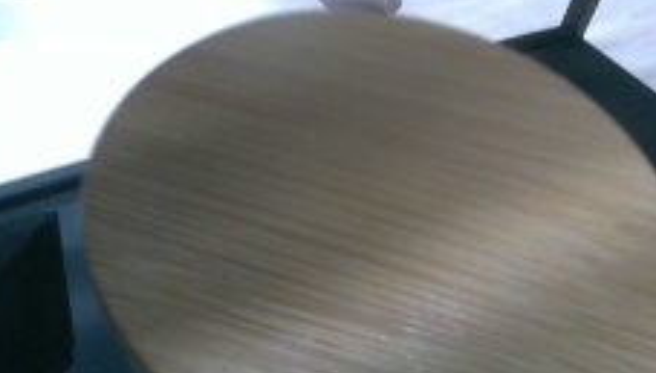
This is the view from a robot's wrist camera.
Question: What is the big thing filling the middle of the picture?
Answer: A round, flat wooden disc, possibly a lid

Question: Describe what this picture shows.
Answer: A blurry close-up shows a round, light brown piece with wood grain in front of dark, straight-edged surfaces and a bright, pale background.

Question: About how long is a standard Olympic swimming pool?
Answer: 50 metres

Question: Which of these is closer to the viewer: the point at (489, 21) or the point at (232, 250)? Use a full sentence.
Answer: Between the point at (489, 21) and the point at (232, 250), the one closer to the camera is the point at (232, 250).

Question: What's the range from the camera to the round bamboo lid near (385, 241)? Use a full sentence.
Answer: From the lens, the round bamboo lid near (385, 241) is about 2.6 in away.

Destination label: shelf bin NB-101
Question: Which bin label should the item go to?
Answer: NB-101

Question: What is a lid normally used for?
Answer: A lid is used to cover and close a container.

